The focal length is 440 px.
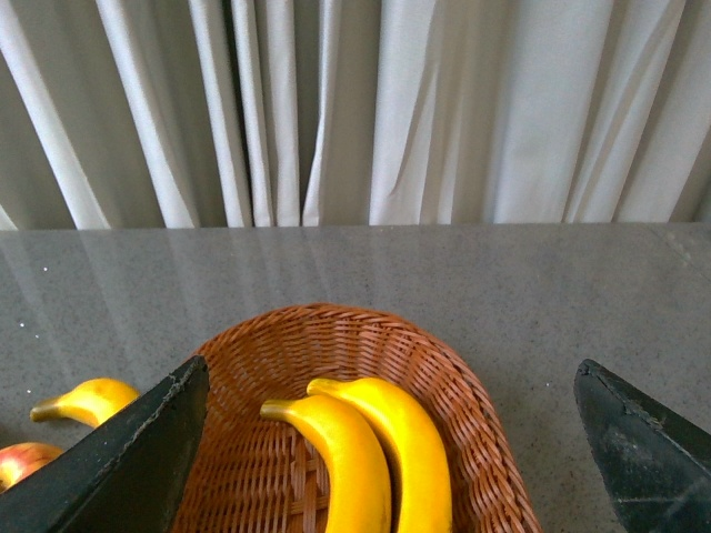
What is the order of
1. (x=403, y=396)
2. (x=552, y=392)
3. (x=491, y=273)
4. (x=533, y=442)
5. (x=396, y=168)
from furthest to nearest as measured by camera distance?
(x=396, y=168) → (x=491, y=273) → (x=552, y=392) → (x=533, y=442) → (x=403, y=396)

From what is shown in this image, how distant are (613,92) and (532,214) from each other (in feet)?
0.603

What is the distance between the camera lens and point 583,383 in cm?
9.7

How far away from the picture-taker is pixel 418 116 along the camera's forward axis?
548 millimetres

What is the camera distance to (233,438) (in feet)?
1.121

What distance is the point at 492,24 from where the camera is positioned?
516 mm

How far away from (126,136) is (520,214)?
1.906 feet

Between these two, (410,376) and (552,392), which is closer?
(410,376)

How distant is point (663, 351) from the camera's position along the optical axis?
1.419ft

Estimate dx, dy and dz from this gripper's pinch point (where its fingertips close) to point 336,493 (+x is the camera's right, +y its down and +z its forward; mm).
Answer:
(-19, 110, 162)

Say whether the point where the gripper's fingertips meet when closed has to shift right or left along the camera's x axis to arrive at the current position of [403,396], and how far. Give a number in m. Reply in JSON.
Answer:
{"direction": "right", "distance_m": 0.028}

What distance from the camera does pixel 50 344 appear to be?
45.4 centimetres

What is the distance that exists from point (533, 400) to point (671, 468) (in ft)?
1.111

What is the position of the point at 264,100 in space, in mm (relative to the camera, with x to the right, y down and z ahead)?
(-116, -220, 565)

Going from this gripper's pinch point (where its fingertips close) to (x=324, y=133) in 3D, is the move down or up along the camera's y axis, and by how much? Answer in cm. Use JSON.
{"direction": "up", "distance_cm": 20.2}

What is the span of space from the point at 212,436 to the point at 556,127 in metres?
0.529

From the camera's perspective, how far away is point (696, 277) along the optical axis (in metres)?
0.539

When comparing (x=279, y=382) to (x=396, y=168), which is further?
(x=396, y=168)

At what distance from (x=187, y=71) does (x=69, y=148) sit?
0.195 meters

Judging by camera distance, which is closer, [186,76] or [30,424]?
[30,424]

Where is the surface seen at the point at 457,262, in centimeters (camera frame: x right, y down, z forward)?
(13.2, -1.2, 57.6)

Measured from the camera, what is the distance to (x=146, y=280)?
0.552m

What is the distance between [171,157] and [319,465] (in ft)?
1.556

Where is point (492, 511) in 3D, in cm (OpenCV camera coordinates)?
(8.0, 14.0, 25.6)

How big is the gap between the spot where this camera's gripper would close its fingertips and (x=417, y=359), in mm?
265

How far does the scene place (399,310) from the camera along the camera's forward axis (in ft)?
1.622

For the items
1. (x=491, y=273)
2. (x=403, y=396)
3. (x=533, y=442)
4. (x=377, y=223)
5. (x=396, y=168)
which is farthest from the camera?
(x=377, y=223)
